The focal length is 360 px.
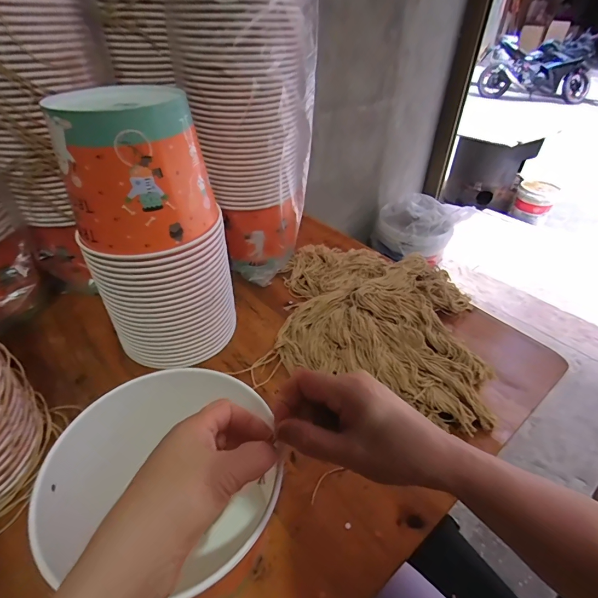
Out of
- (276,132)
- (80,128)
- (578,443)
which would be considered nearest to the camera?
(80,128)

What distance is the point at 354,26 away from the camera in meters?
1.179

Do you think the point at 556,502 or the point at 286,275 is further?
the point at 286,275

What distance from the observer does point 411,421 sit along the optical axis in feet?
0.791

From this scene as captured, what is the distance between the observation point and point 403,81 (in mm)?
1349

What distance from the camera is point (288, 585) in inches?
12.09

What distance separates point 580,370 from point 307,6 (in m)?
1.489

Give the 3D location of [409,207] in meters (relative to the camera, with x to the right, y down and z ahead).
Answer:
(0.418, -0.346, 1.351)

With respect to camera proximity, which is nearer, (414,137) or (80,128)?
(80,128)

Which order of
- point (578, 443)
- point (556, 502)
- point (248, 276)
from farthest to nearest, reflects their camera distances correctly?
point (578, 443) > point (248, 276) > point (556, 502)

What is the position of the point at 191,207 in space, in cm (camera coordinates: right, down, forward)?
(-11.4, -9.7, 37.8)

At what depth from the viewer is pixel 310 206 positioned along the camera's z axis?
166.2 centimetres

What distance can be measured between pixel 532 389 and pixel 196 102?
0.579 metres

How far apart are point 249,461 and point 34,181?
1.551 ft

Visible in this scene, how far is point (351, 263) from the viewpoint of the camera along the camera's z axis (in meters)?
0.615

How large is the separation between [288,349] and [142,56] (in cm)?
45.2

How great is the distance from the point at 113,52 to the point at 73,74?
0.293 ft

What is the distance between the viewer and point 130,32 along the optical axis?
47.6cm

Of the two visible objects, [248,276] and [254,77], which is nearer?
[254,77]

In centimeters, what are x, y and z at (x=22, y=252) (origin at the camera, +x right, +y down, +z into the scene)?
(-39.3, -6.6, 51.0)

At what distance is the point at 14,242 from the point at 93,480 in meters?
0.412

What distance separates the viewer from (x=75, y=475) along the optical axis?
0.249m

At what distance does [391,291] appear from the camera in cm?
52.3
